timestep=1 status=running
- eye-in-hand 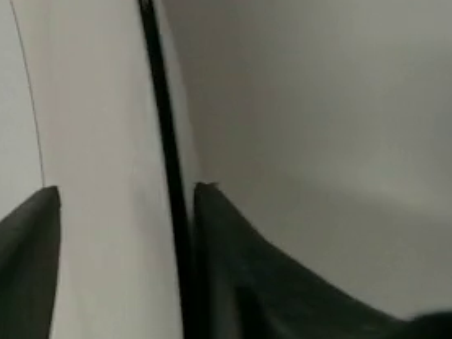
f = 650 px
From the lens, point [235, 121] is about 22.2cm away.
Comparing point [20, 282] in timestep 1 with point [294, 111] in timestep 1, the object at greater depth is point [294, 111] in timestep 1.
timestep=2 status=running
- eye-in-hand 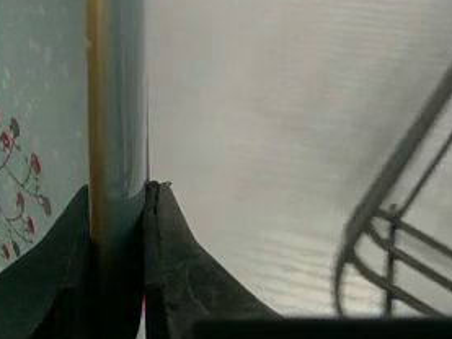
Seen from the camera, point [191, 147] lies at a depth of 27.1cm.
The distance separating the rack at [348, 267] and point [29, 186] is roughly 14.2cm.
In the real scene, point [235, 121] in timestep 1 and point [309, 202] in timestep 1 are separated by 3.9cm, point to point.
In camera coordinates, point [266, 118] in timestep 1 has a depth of 21.2cm.
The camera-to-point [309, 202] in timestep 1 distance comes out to 20.5cm.
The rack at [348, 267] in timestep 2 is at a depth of 27.4cm.
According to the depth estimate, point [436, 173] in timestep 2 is 26.3cm from the camera.
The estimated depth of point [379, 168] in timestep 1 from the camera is 18.6cm.
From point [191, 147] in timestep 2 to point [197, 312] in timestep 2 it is 19.2cm.
